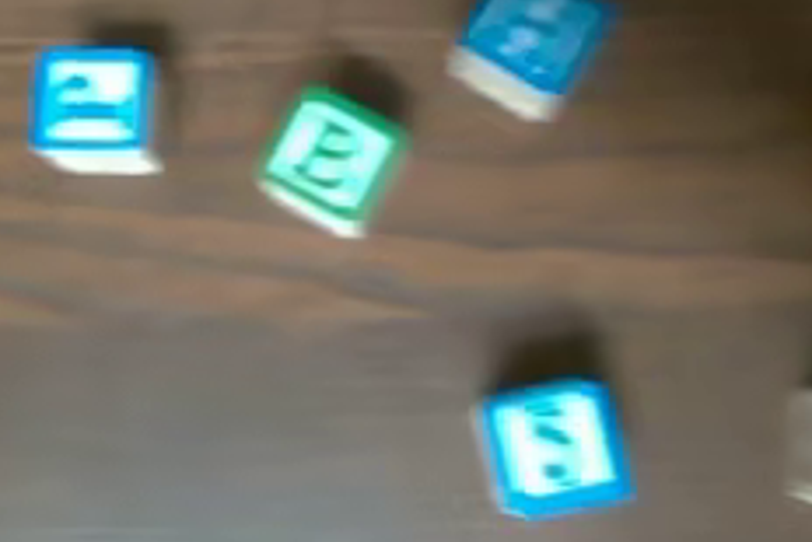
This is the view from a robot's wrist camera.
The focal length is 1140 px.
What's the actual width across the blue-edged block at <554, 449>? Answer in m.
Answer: 0.033 metres
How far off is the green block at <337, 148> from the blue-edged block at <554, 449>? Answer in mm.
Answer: 98 millimetres
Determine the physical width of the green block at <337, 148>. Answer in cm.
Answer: 3.4 centimetres
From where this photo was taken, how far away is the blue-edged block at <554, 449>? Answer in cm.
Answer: 29.3 centimetres
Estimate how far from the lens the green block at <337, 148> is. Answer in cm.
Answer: 31.1 centimetres
